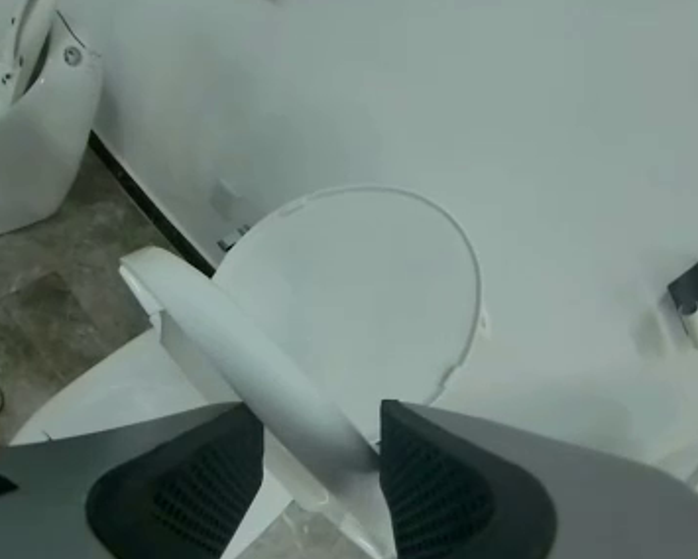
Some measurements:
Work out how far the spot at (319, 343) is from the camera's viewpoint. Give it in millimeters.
Looks like 434 mm.

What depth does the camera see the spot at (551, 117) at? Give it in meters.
Approximately 0.437 m.

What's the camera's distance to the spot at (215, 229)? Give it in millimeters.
879 mm.

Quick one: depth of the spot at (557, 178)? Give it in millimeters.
I'd say 485 mm.

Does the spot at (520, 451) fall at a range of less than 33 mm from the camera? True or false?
False

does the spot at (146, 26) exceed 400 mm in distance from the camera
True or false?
True

